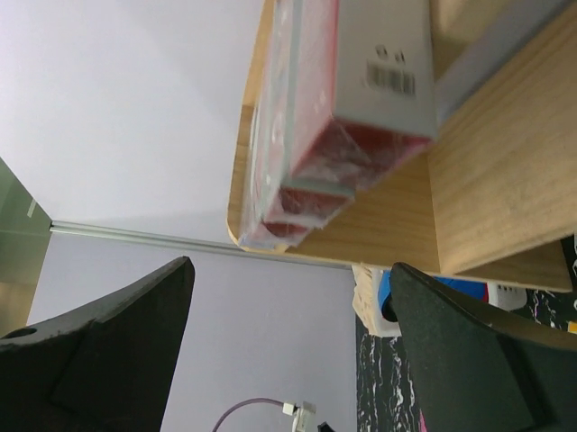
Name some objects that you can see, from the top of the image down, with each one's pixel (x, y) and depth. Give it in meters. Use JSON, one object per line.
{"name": "red and white box", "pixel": [365, 106], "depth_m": 0.122}
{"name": "wooden shelf", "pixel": [493, 199], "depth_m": 0.369}
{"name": "white cable connector", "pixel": [289, 409], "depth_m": 0.601}

